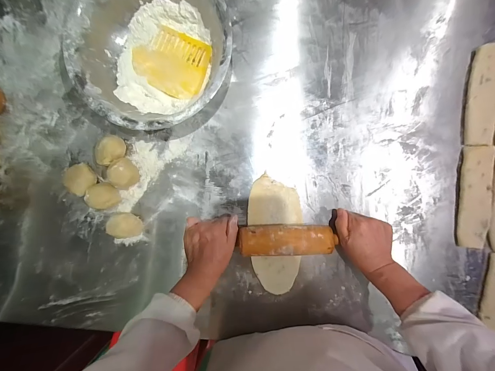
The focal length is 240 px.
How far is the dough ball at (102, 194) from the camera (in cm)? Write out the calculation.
Edges: (83, 197), (121, 197)
Actual span ≈ 7.4 cm
Apparent span = 121 - 83 = 38 px
Distance = focal length · actual span / apparent span = 240 · 7.4 / 38 = 46.7 cm
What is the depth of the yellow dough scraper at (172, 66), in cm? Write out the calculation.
Edges: (132, 49), (203, 81)
Actual span ≈ 15.3 cm
Apparent span = √((203 - 132)² + (81 - 49)²) = 78 px
Distance = focal length · actual span / apparent span = 240 · 15.3 / 78 = 47.1 cm
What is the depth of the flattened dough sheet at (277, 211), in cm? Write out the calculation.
Edges: (274, 179), (274, 294)
Actual span ≈ 22.9 cm
Apparent span = 294 - 179 = 115 px
Distance = focal length · actual span / apparent span = 240 · 22.9 / 115 = 47.8 cm
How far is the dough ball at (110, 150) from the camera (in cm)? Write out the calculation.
Edges: (94, 150), (126, 150)
Actual span ≈ 6.2 cm
Apparent span = 126 - 94 = 32 px
Distance = focal length · actual span / apparent span = 240 · 6.2 / 32 = 46.5 cm
